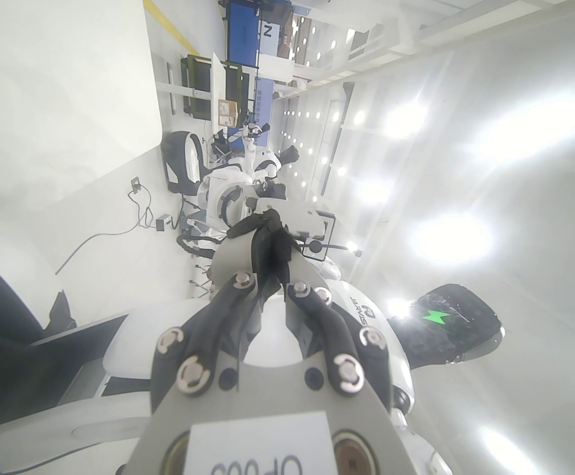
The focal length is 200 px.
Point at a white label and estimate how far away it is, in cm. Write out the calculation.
Location: (292, 444)
Opposite edges: (189, 443), (331, 443)
Size in the image = 331 - 189 = 142 px
Real size ≈ 3.5 cm
Distance = focal length × real size / size in the image = 200 × 3.5 / 142 = 4.9 cm
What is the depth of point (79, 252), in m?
1.154
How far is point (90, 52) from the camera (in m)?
0.323
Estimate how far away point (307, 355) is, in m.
0.082
